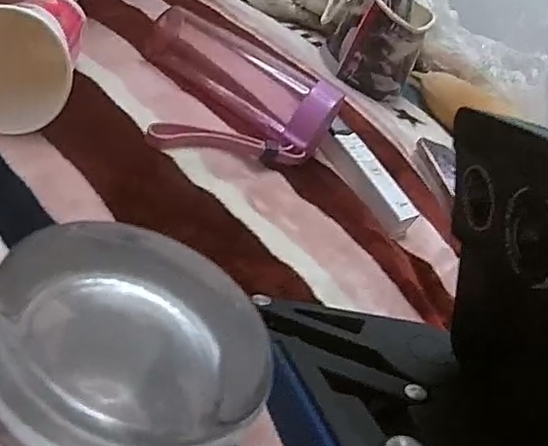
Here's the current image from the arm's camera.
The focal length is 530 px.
Q: which of point x=324, y=347 and point x=440, y=411 does the camera see from farther away
A: Point x=324, y=347
Q: When you look at this picture and think about how far things are from the camera, which would you say is nearer, point x=474, y=401 or point x=515, y=80?
A: Point x=474, y=401
Q: How far does point x=403, y=264 sit from point x=529, y=256?
A: Approx. 11.4 inches
Q: Give the depth of point x=529, y=256 relative to the camera.
A: Approx. 4.7 inches
Q: hey which is further back, point x=403, y=264 or point x=25, y=419
A: Point x=403, y=264
Q: What is the Euclidean distance between point x=440, y=411 and point x=25, y=419?
A: Approx. 4.4 inches
